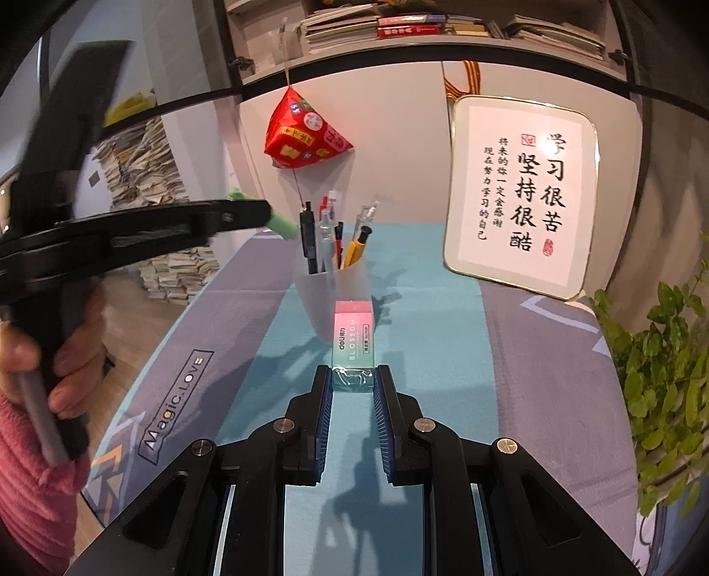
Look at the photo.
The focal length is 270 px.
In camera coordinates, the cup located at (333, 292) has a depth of 23.4 cm.
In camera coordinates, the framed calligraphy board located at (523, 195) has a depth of 26.0 cm.
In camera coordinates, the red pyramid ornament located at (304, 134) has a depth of 47.5 cm.
